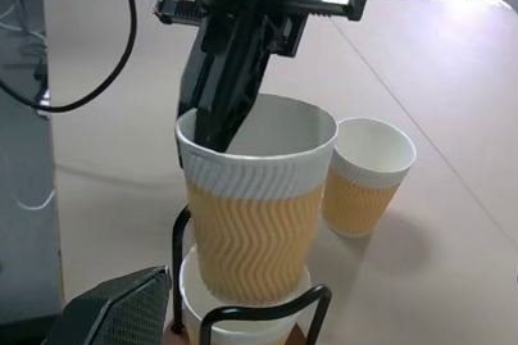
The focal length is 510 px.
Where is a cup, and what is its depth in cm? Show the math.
Pixel: (376, 154)
Endpoints: (357, 235), (381, 122)
Size in pixels = √((381 − 357)² + (235 − 122)²) = 116 px
Real size ≈ 10.0 cm
Distance from the camera = focal length × real size / size in pixels = 510 × 10.0 / 116 = 44.0 cm
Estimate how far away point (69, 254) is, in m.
0.381
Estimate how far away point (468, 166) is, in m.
0.560
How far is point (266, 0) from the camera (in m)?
0.218
